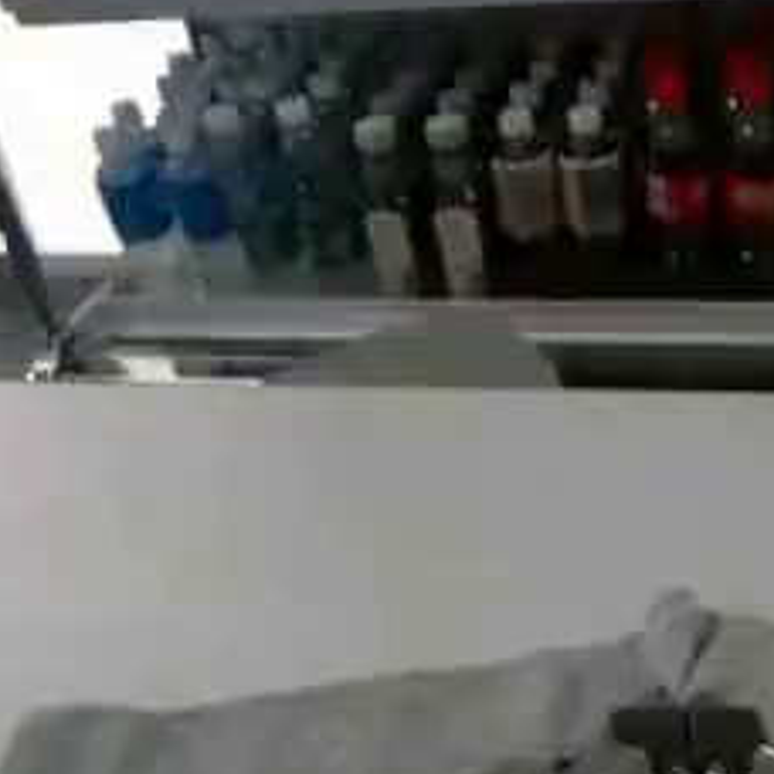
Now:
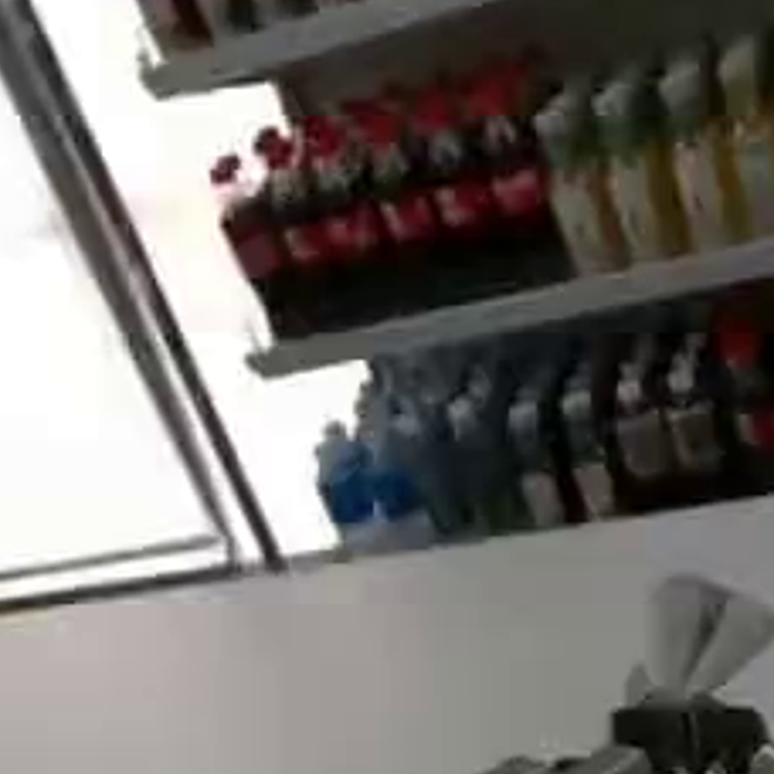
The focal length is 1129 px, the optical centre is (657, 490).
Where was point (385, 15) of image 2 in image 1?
out of view
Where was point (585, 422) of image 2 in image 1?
[454, 154]
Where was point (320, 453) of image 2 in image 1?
[103, 139]
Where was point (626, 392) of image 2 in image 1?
[512, 123]
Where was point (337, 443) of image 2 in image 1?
[128, 130]
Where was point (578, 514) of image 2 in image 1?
[435, 277]
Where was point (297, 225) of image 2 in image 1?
out of view
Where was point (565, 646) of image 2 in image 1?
[298, 688]
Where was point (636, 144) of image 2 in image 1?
out of view
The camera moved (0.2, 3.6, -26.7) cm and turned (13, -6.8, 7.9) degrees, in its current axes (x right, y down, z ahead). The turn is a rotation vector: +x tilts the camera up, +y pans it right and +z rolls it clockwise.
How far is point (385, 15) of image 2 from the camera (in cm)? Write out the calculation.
Same point in image 1: out of view, so can't triangulate
Estimated depth ≈ 126.4 cm
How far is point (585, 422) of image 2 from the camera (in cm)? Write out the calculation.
Same point in image 1: (454, 154)
Lens distortion: small
Without the rotation = (454, 154) rotated by (-13, 6.8, -7.9) degrees = (571, 442)
Parallax in y = 442 − 422 = 20 px
Pixels from centre = 442 − 490 = -48 px
Depth = (focal length × move down − pixels from centre × move ahead) ÷ parallax = (1129 × 3.6 − (-48) × (-26.7)) ÷ 20 = (4064.4 − 1281.6) ÷ 20 = 2782.8 ÷ 20 = 139.1 cm
